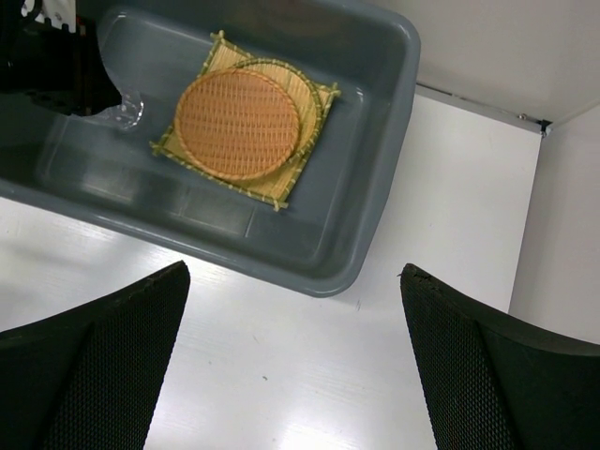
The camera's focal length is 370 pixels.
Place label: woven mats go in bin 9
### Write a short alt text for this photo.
A grey bin on a white surface holds a square woven mat with round woven pieces on top, seen between dark gripper fingers.

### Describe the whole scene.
A grey bin sits on a white surface beside pale walls. Inside it, round woven pieces are stacked on a square woven mat, and a black device reaches in from the left near something clear. Two dark textured gripper fingers show at the bottom corners.

### What's the depth of the orange-brown tray at (x=237, y=124) in this frame in centimeters? Round it. Reply in plain English.
55 cm.

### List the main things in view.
Grey bin, square woven mat, round woven pieces, clear object, black device, dark gripper fingers, white surface

### Need the farther of pixel (x=479, y=381) and the point at (x=311, y=108) from the camera. Reply in plain English.
Farther: the point at (x=311, y=108)

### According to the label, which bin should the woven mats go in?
Bin 9

